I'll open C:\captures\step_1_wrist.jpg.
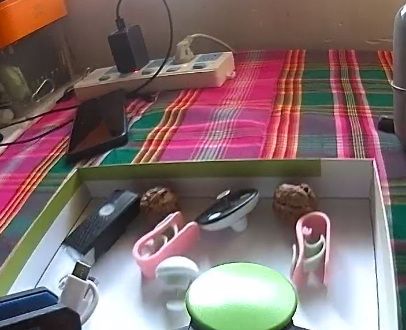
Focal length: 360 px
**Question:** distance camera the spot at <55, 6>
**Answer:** 59.0cm

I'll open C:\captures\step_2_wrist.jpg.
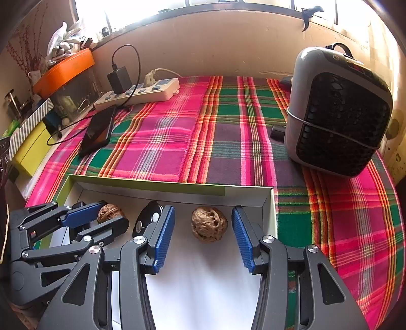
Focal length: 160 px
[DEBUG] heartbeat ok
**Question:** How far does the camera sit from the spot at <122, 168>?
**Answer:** 19.7cm

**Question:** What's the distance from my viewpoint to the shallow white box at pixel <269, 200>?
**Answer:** 11.2cm

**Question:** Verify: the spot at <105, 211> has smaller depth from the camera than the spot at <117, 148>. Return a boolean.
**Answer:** True

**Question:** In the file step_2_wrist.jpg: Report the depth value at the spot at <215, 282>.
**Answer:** 10.3cm

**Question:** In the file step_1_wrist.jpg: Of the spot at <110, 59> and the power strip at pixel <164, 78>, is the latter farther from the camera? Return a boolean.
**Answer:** False

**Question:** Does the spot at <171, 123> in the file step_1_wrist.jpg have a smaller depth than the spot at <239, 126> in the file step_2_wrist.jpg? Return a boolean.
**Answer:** False

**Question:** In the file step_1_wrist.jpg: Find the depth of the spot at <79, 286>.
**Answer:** 14.6cm

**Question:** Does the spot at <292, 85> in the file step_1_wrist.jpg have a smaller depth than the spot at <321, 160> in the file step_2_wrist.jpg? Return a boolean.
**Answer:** False

